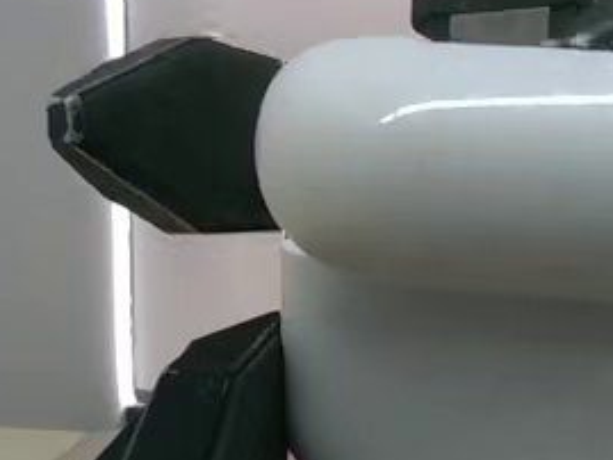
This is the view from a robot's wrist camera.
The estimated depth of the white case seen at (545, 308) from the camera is 8.5 cm.
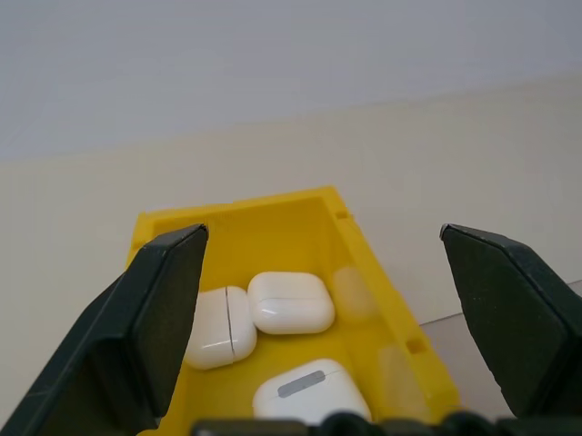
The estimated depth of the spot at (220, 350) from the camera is 19.1 cm.
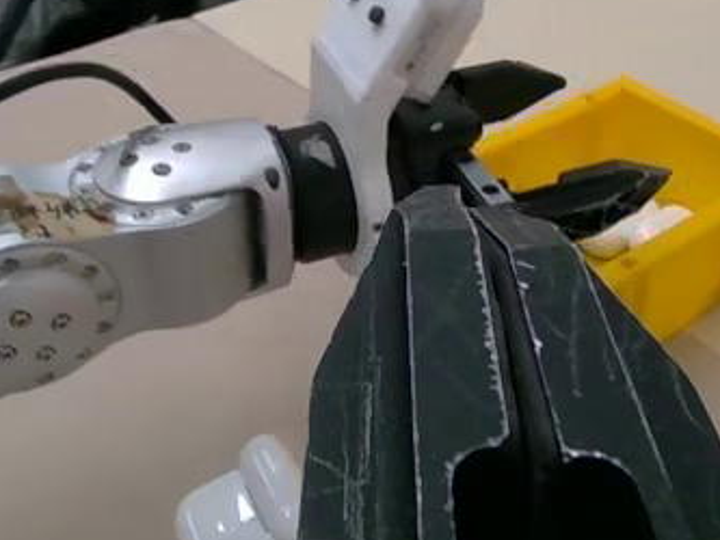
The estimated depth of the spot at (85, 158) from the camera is 26.4 cm.
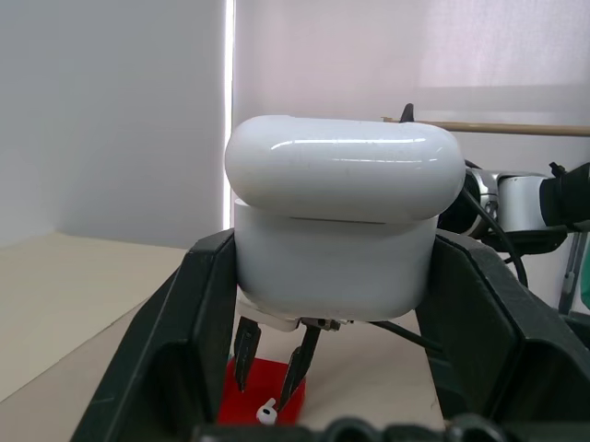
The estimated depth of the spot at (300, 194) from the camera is 7.4 cm.
